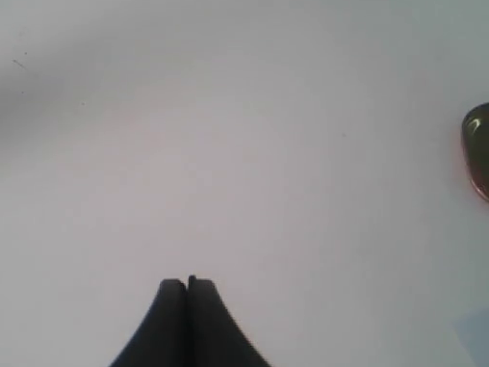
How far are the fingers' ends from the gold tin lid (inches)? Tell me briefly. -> roughly 12.3 inches
